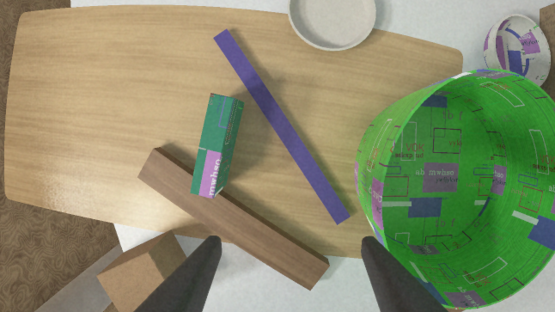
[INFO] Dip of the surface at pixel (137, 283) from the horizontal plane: 0 degrees
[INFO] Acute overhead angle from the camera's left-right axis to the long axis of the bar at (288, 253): 34 degrees
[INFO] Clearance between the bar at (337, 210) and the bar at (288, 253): 3.2 cm
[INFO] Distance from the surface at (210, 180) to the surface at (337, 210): 11.5 cm
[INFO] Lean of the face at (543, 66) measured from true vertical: 7 degrees
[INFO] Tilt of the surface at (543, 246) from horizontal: 88 degrees
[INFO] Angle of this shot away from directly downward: 6 degrees
